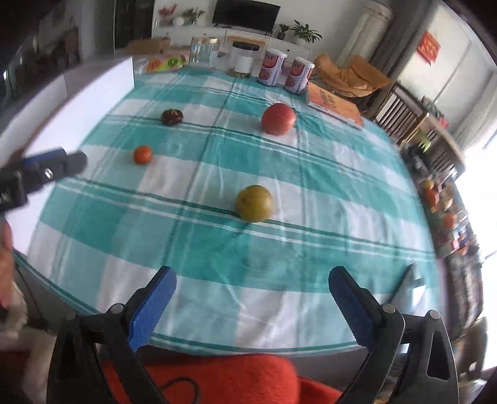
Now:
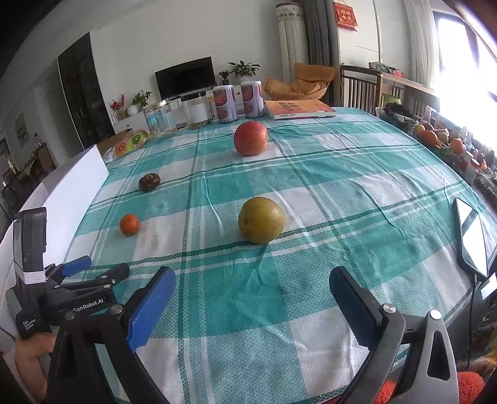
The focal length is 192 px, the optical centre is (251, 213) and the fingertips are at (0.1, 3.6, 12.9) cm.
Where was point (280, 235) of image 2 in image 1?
[263, 220]
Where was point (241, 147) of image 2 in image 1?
[267, 124]
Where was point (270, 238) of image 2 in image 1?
[255, 220]
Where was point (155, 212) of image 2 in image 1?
[168, 151]
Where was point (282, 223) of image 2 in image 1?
[269, 213]
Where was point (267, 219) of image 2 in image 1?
[260, 207]
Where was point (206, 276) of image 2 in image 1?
[196, 229]
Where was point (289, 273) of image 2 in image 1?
[257, 252]
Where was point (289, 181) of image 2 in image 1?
[291, 175]
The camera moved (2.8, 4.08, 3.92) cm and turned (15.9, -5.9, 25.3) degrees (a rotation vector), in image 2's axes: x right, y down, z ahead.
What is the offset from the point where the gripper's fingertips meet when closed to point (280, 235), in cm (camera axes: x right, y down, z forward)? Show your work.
Same point in image 1: (263, 220)
Lens distortion: small
With the camera's turn undone = (263, 220) rotated by (-15.9, 5.9, -25.3) degrees = (298, 263)
Shift in y = 263 - 235 = 28 px
Pixels from centre = 263 - 213 = 50 px
Depth = (focal length * move down - pixels from centre * move ahead) / shift = (192 * 4.08 - 50 * 3.92) / 28 = (783.36 - 196) / 28 = 587.36 / 28 = 21.0 cm
Right of the camera = (x - centre x) * depth / focal length = (280 - 251) * 21.0 / 192 = 3.2 cm
Down from the camera = (y - centre y) * depth / focal length = (235 - 213) * 21.0 / 192 = 2.4 cm
From the fingertips = (right, down, depth) - fingertips = (3.2, 2.4, 21.0) - (0.1, 3.6, 12.9) = (3.1, -1.2, 8.1) cm
If I closed now, would that point be between the fingertips? no
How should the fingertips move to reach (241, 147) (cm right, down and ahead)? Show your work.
Same point in image 1: (267, 124)
Lens distortion: too large to triangulate
Estimated depth ~ 33.4 cm
Right of the camera ~ -1.8 cm
Down from the camera ~ -12.0 cm
From the fingertips = (right, down, depth) - fingertips = (-1.8, -12.0, 33.4) - (0.1, 3.6, 12.9) = (-1.9, -15.6, 20.5) cm
If I closed now, would that point be between the fingertips? no
